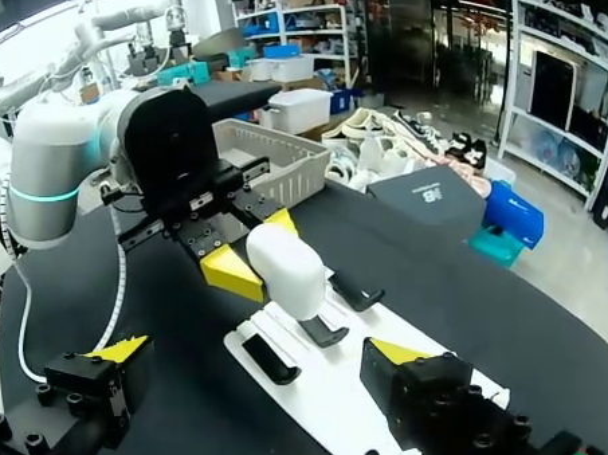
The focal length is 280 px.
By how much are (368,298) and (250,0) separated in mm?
5562

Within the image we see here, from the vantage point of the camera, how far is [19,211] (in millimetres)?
193

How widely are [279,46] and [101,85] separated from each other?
6.616ft

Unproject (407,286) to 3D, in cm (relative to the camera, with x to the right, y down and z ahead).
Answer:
(13.5, 7.4, 34.4)

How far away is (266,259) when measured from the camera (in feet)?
0.46

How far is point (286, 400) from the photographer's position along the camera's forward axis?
23.3cm

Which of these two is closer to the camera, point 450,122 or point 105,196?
point 105,196

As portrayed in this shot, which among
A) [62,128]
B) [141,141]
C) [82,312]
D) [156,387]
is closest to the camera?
[141,141]

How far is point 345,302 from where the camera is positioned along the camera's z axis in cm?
32.2

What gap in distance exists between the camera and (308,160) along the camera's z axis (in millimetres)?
450

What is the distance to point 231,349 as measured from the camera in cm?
27.7

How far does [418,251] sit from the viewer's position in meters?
0.39

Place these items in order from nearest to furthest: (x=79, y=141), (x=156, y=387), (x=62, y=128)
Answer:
1. (x=62, y=128)
2. (x=79, y=141)
3. (x=156, y=387)

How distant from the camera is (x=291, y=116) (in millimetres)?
1633

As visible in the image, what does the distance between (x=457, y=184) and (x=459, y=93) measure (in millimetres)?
4181

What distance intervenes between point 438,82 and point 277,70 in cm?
309.5

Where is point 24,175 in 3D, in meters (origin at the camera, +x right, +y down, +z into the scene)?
(-0.285, -0.060, 0.183)

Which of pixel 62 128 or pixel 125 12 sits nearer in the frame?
pixel 62 128

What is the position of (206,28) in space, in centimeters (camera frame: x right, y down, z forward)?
(-148.5, -338.5, 369.7)

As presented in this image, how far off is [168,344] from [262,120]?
142.6cm

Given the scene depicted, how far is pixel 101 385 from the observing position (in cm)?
5.0

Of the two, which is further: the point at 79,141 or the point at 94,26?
the point at 94,26

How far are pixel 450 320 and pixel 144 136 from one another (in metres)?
0.36
